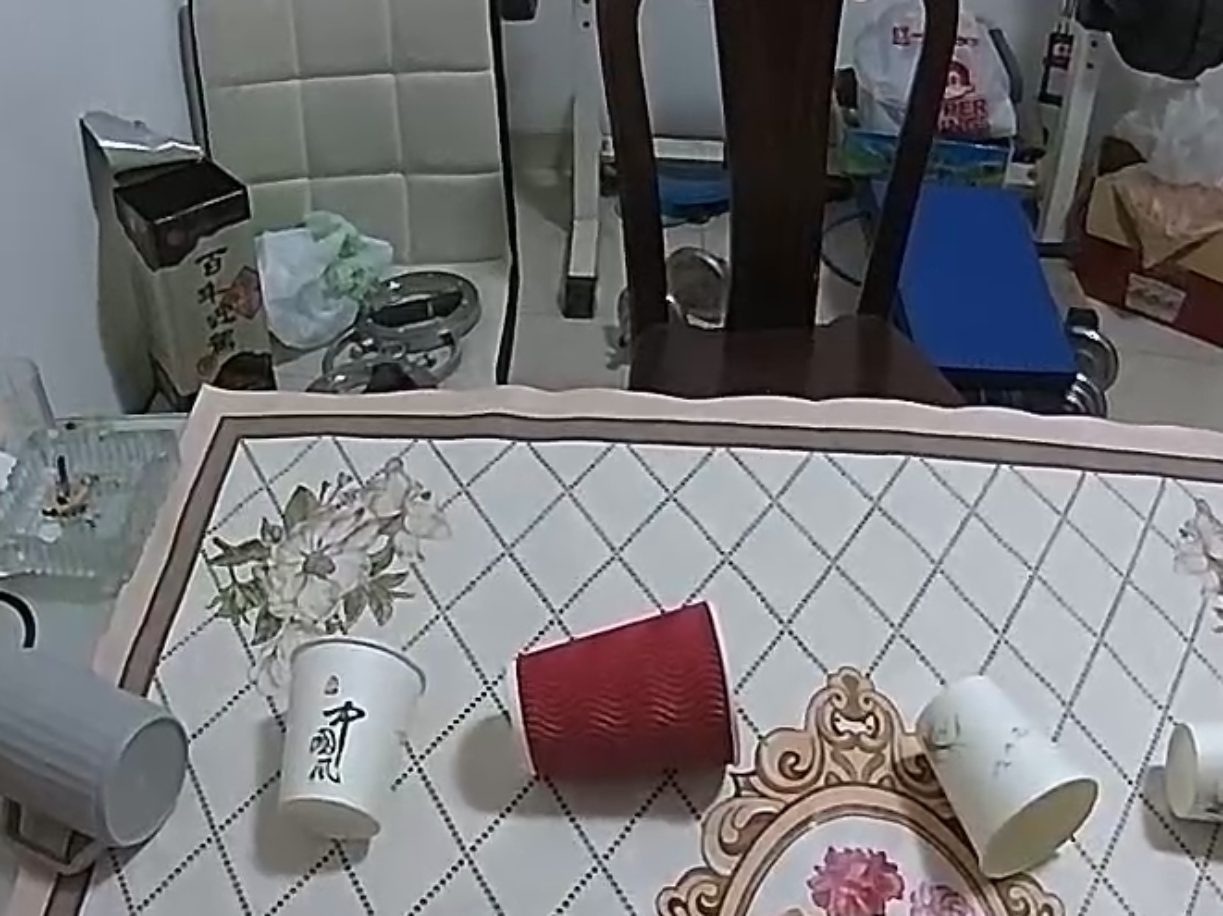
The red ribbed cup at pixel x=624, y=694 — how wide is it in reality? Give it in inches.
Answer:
Roughly 4.1 inches.
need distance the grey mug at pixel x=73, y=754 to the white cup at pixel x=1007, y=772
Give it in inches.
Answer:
Approximately 18.3 inches.
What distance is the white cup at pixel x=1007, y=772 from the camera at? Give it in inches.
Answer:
Roughly 20.0 inches.
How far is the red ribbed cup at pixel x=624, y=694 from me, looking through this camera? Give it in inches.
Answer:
About 21.7 inches.
